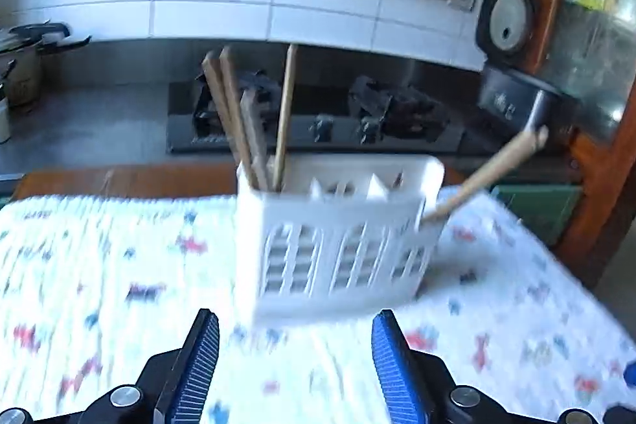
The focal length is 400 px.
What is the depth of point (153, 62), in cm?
97.5
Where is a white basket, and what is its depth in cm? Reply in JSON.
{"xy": [336, 246], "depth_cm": 32.6}
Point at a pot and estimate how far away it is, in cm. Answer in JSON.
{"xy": [19, 43], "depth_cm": 68.5}
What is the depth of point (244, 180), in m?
0.300
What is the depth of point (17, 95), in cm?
74.6
